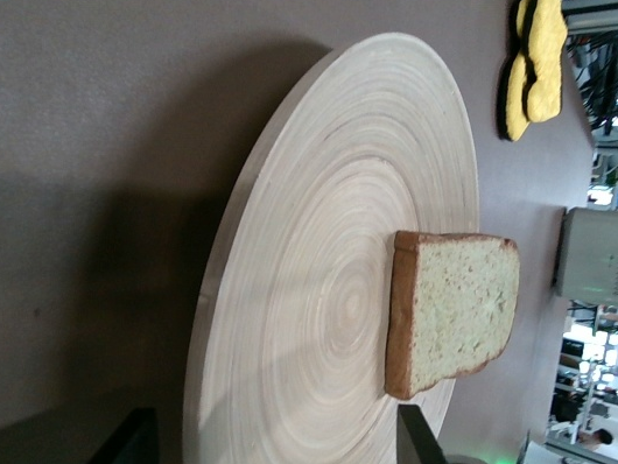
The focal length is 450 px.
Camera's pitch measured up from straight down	55 deg
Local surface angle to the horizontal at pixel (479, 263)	18 deg
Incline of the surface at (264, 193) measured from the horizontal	24 deg
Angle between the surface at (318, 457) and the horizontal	13 deg
